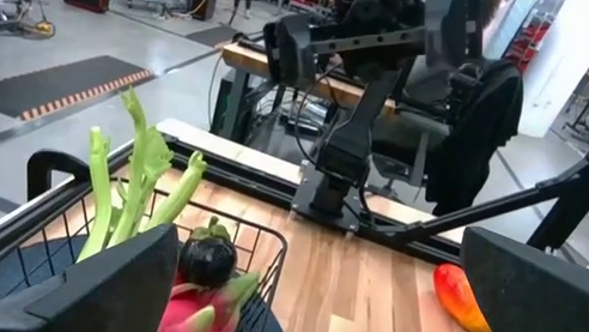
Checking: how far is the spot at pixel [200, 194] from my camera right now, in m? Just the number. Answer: 0.680
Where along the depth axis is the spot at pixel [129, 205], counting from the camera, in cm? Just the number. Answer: 41.0
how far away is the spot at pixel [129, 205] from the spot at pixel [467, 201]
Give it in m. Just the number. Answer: 1.466
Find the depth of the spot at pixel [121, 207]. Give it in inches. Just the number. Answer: 16.2
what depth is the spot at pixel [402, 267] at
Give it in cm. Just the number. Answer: 66.4
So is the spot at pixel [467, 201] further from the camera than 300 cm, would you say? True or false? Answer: False
